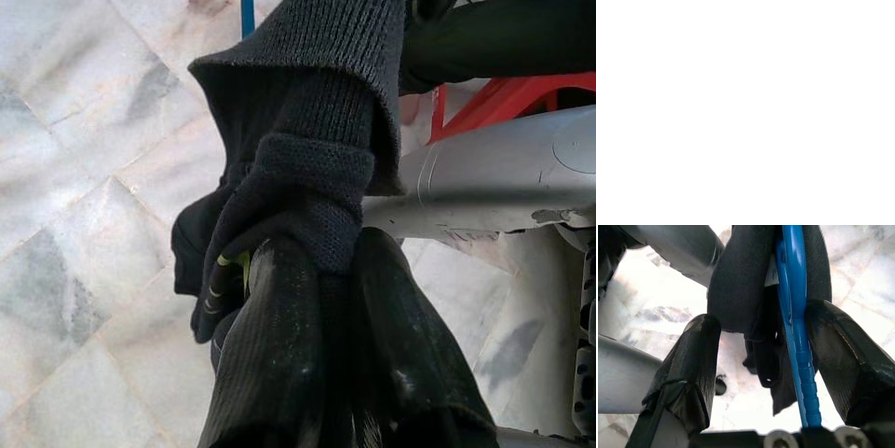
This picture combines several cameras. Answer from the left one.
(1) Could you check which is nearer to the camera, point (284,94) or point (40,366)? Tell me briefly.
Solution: point (284,94)
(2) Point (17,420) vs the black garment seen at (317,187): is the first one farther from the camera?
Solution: Yes
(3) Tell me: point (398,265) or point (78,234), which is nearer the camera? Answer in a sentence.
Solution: That's point (398,265).
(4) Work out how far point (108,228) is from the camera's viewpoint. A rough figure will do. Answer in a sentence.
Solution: Its depth is about 80 cm.
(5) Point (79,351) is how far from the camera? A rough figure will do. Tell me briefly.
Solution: Maybe 73 cm.
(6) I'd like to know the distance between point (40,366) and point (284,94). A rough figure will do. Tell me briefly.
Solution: Close to 85 cm.
